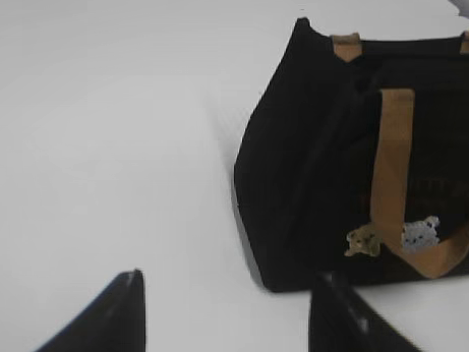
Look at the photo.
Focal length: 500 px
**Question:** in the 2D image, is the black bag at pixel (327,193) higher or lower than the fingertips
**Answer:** In the 2D image, the black bag at pixel (327,193) appears higher than the fingertips.

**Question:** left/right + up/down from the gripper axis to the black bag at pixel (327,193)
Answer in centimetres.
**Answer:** The in-plane displacement from the gripper axis to the black bag at pixel (327,193) amounts to 7.6 centimetres to the right and 7.1 centimetres down.

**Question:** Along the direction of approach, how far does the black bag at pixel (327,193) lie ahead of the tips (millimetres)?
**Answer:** I'd say 244 millimetres.

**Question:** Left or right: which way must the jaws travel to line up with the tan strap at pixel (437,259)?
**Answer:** Right, no doubt.

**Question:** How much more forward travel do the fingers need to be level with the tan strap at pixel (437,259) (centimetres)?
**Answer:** Around 26.0 centimetres forward.

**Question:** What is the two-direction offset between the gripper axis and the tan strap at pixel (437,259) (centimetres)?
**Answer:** Go 17.4 centimetres to the right and 13.6 centimetres down.

